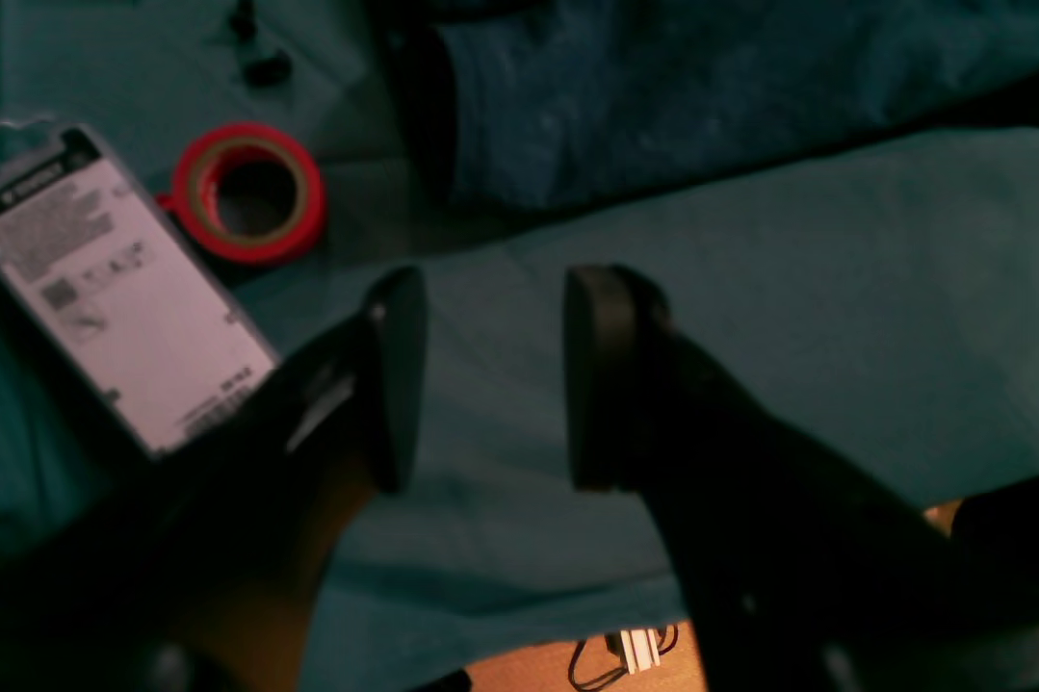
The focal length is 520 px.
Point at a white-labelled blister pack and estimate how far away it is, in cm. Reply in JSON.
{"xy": [114, 287], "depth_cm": 16.2}
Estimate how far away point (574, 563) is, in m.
0.20
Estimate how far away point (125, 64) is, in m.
0.18
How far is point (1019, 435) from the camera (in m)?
0.23
